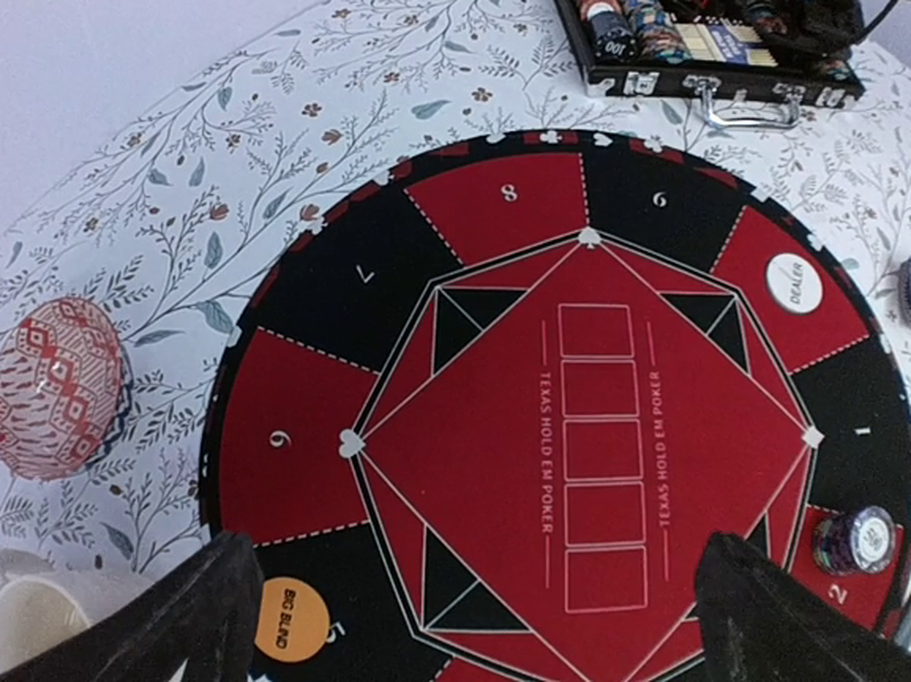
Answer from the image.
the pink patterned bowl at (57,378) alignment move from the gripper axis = left 287 mm / down 87 mm
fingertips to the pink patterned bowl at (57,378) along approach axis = 174 mm
